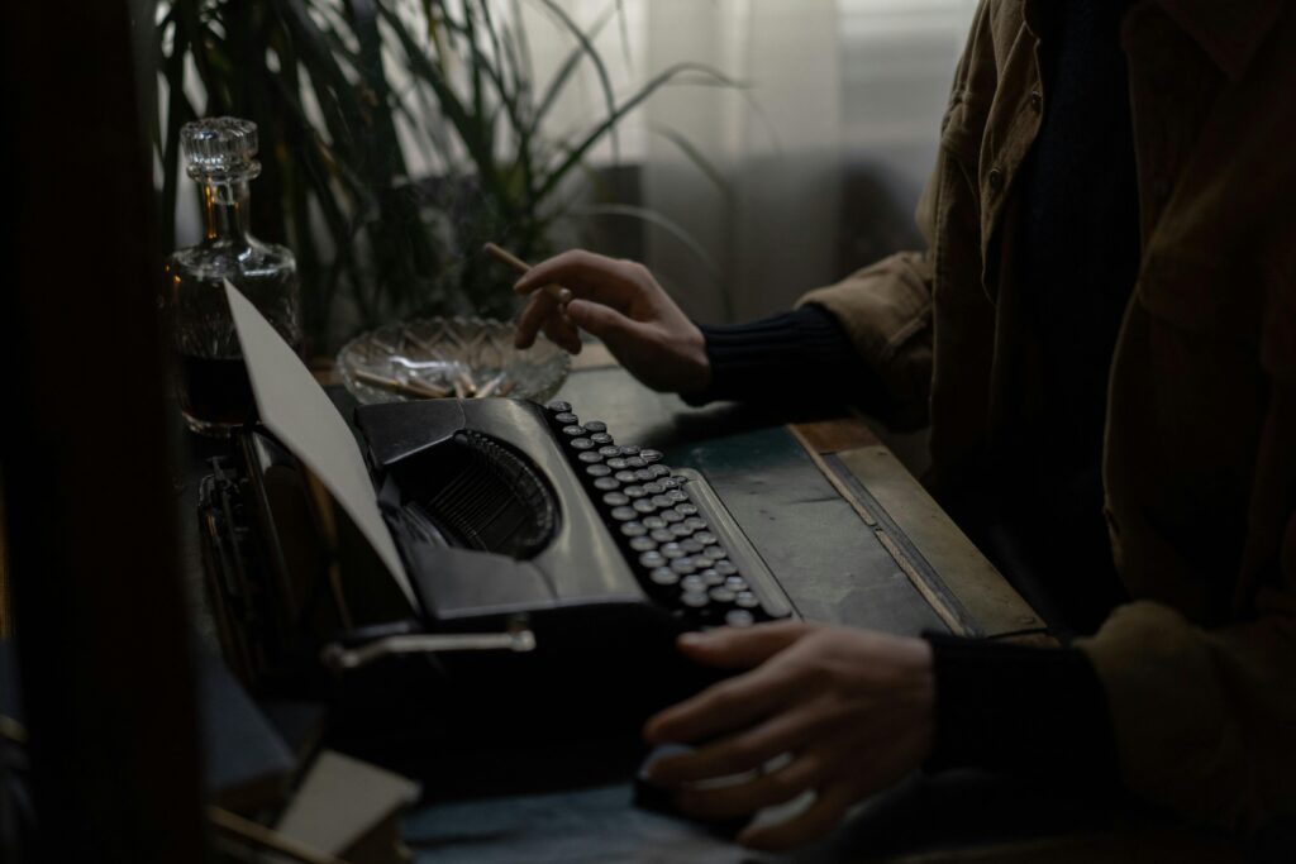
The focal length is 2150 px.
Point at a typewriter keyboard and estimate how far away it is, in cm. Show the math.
Position in the image: (662, 529)
Endpoints: (551, 404), (751, 625)
Size in pixels = √((751 − 551)² + (625 − 404)²) = 298 px
Actual size ≈ 17.8 cm
Depth = focal length × actual size ÷ size in pixels = 2150 × 17.8 ÷ 298 = 128.4 cm
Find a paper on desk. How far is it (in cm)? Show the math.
Position in the image: (311, 428)
Endpoints: (225, 280), (415, 606)
Size in pixels = √((415 − 225)² + (606 − 280)²) = 377 px
Actual size ≈ 20.7 cm
Depth = focal length × actual size ÷ size in pixels = 2150 × 20.7 ÷ 377 = 118.1 cm
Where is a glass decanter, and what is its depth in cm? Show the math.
Position in the image: (210, 270)
Endpoints: (220, 435), (228, 117)
Size in pixels = √((228 − 220)² + (435 − 117)²) = 318 px
Actual size ≈ 22.4 cm
Depth = focal length × actual size ÷ size in pixels = 2150 × 22.4 ÷ 318 = 151.4 cm
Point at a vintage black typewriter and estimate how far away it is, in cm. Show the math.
Position in the image: (481, 571)
Endpoints: (206, 559), (771, 576)
Size in pixels = √((771 − 206)² + (576 − 559)²) = 565 px
Actual size ≈ 31.4 cm
Depth = focal length × actual size ÷ size in pixels = 2150 × 31.4 ÷ 565 = 119.5 cm
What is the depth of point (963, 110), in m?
1.598
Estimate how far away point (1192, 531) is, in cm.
133.6
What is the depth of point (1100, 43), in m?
1.432
